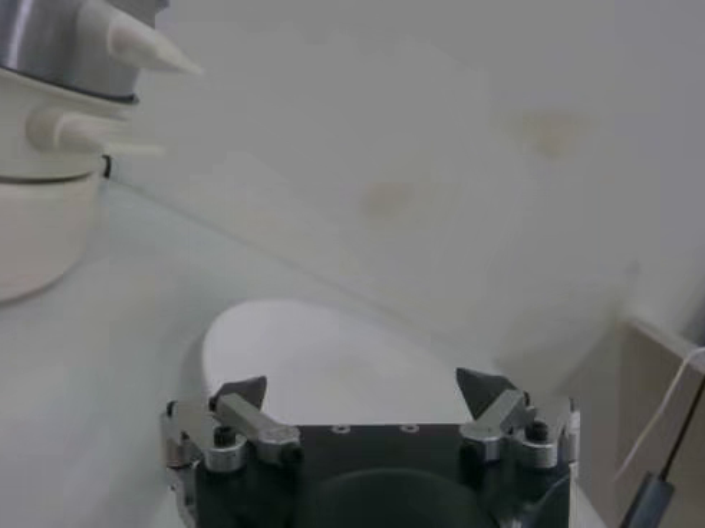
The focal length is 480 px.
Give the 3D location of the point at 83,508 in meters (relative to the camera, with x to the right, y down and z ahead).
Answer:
(-0.115, 0.104, 0.198)

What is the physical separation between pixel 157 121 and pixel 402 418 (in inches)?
18.51

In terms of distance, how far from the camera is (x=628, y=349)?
2.113 feet

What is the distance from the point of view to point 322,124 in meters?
0.603

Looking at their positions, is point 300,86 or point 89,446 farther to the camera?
point 300,86

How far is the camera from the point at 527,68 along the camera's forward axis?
0.590 m

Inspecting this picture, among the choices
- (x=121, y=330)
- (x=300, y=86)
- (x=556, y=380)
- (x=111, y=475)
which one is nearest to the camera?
(x=111, y=475)

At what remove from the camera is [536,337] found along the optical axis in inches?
26.70

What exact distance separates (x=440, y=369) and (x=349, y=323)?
0.416 feet

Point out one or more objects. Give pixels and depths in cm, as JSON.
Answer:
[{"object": "plate", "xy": [312, 352], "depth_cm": 42.8}]

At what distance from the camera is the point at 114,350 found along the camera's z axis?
304mm

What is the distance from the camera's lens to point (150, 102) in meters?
0.595

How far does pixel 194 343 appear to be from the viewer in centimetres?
35.6

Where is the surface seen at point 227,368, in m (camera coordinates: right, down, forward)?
(-0.086, 0.072, 0.325)

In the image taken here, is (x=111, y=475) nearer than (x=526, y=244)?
Yes

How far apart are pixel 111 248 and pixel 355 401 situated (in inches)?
10.32

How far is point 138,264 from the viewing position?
0.431 m

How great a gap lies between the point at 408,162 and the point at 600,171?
0.251m
